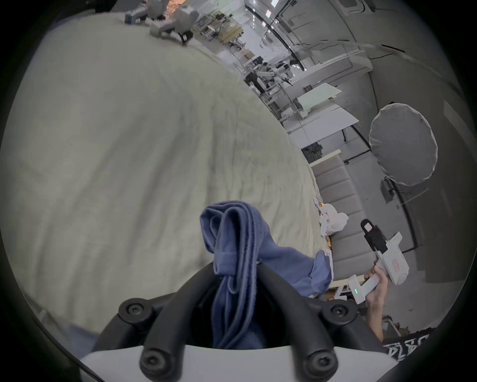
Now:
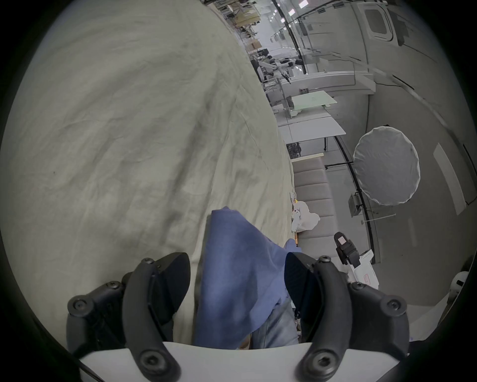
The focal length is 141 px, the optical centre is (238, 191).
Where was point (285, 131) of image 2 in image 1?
[300, 134]
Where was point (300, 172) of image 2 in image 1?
[322, 174]
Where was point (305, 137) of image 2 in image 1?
[322, 135]
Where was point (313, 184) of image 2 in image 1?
[337, 183]
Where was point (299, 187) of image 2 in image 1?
[324, 189]
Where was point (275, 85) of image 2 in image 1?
[279, 91]
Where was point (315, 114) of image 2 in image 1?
[325, 109]
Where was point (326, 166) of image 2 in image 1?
[347, 161]
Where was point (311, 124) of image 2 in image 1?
[323, 120]
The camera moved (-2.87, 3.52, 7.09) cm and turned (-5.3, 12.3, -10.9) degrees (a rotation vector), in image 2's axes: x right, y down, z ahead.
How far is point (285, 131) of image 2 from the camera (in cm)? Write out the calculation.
Same point in image 1: (300, 134)
Lens distortion: too large to triangulate
Depth ~ 313.2 cm
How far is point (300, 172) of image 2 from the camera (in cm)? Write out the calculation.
Same point in image 1: (322, 174)
Lens distortion: too large to triangulate
Depth ~ 128.2 cm
